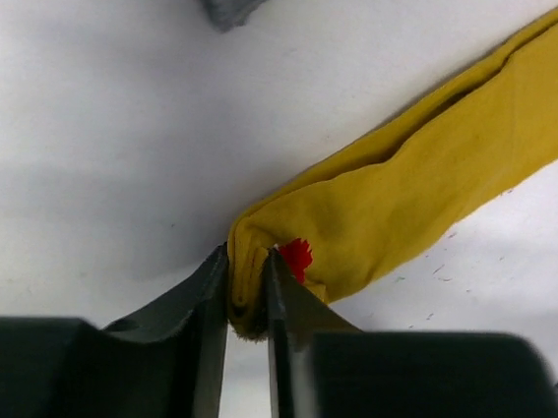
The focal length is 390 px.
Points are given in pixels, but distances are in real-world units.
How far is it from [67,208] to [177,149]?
39 millimetres

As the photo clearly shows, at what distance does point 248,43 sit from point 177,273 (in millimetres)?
90

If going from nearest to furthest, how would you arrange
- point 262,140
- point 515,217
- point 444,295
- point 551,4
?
point 262,140, point 551,4, point 515,217, point 444,295

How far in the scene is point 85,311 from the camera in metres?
0.144

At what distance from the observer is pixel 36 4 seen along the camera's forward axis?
0.087m

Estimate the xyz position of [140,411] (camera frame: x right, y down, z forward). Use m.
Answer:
(-0.019, 0.027, 0.051)

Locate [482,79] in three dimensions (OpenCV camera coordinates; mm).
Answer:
(82, -53, 158)

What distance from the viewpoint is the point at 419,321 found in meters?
0.271

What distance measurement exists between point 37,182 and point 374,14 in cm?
11.7

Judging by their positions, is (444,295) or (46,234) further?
(444,295)

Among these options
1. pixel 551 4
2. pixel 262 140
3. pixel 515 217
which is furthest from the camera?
pixel 515 217

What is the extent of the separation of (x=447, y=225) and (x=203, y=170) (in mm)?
125

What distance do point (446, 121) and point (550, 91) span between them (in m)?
0.056

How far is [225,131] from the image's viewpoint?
0.416ft

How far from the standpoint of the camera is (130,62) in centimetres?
10.3

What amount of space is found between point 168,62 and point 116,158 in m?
0.033

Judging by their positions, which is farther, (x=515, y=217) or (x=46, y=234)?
(x=515, y=217)

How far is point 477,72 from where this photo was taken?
154 mm

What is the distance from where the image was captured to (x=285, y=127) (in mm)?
135

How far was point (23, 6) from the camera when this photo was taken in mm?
87

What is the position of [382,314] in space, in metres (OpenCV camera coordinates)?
(0.065, 0.066, 0.243)

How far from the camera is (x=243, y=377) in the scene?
218 mm

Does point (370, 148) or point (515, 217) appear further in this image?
point (515, 217)
